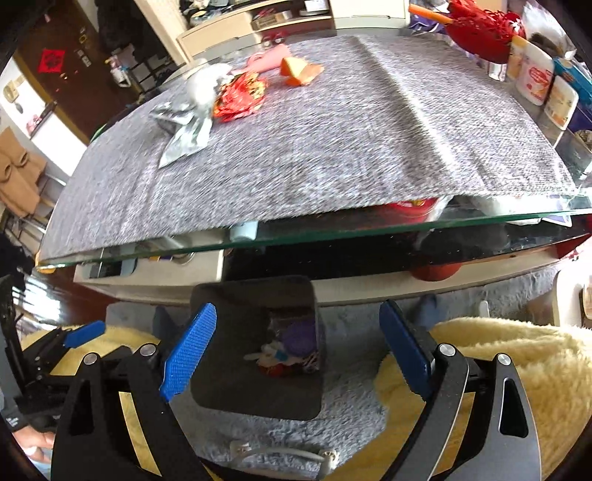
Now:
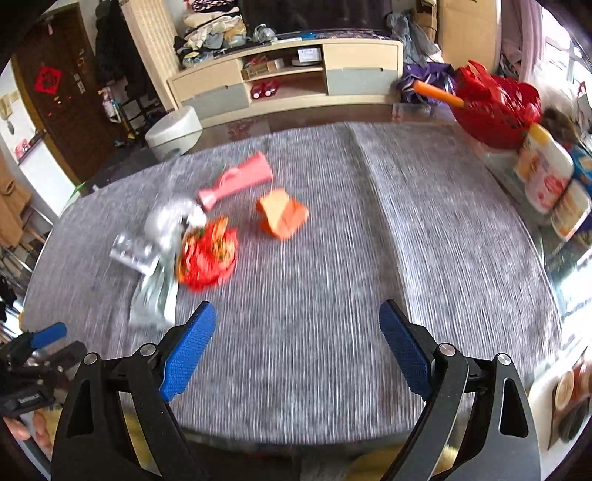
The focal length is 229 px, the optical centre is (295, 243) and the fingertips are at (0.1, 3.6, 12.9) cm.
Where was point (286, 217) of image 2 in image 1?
[305, 70]
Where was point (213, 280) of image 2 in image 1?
[245, 110]
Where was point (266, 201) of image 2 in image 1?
[289, 58]
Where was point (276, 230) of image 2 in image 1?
[298, 77]
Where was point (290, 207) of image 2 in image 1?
[308, 66]
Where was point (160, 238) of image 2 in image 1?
[197, 94]
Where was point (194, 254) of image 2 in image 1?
[230, 91]
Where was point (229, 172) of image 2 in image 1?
[257, 55]
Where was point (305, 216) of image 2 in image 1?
[321, 70]
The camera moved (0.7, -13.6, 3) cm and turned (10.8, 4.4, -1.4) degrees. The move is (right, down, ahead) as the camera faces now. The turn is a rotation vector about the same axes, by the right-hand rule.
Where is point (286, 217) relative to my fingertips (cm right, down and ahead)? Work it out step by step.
Same point in image 1: (305, 70)
Lens distortion: too large to triangulate
Depth by eye ≈ 21.7 cm
Right of the camera = (x - centre x) * depth / focal length = (286 - 295) * 21.7 / 229 = -0.9 cm
Down from the camera = (y - centre y) * depth / focal length = (217 - 243) * 21.7 / 229 = -2.5 cm
From the fingertips = (right, down, depth) - fingertips = (-0.9, -2.5, 21.7) - (0.1, 3.6, 12.9) = (-1.0, -6.1, 8.8) cm
Between the fingers? no
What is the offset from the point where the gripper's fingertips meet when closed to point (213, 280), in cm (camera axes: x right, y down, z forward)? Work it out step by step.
Same point in image 1: (245, 110)
Lens distortion: too large to triangulate
Depth by eye ≈ 19.6 cm
Right of the camera ≈ -7.5 cm
Down from the camera ≈ 3.3 cm
From the fingertips = (right, down, depth) - fingertips = (-7.5, 3.3, 19.6) - (0.1, 3.6, 12.9) = (-7.6, -0.3, 6.7) cm
Between the fingers? no
